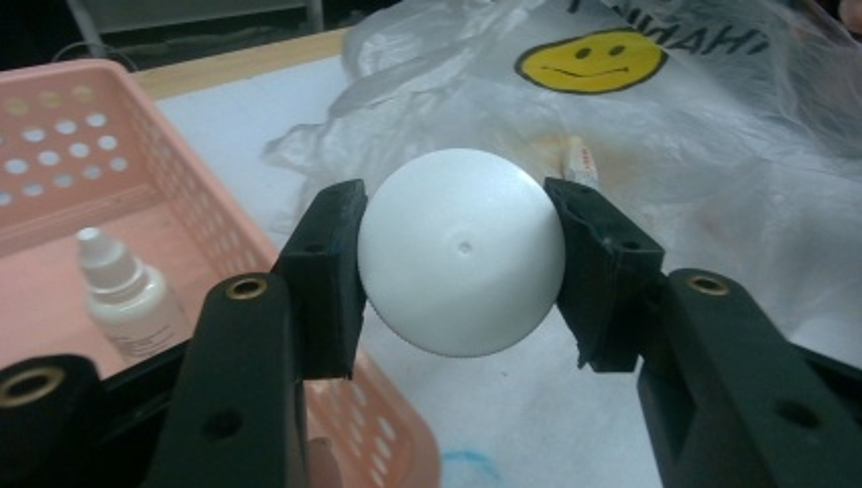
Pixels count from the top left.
depth of the pink perforated basket at (102, 169)
Round it. Tell me briefly. Answer: Roughly 0.27m.
the depth at the white ball at (462, 251)? Round it. Tell me briefly. Answer: Roughly 0.08m.
If I'm looking through this camera, how far away is the small white dropper bottle at (133, 306)? Round it. Tell me briefly. Answer: 0.18m from the camera.
How broad is the white ball at (462, 251)? Round it. Tell me briefly. Answer: roughly 0.04m
